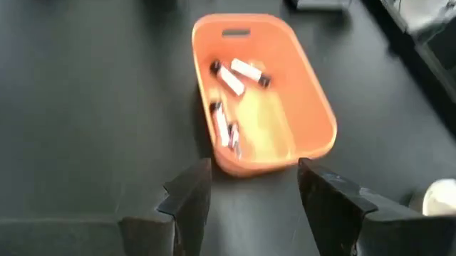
(1) how much left or right till im lined up with the orange tray at pixel column 263, row 107
(in centimetres)
Solution: right 2.8
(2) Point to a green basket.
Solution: Green basket not visible.
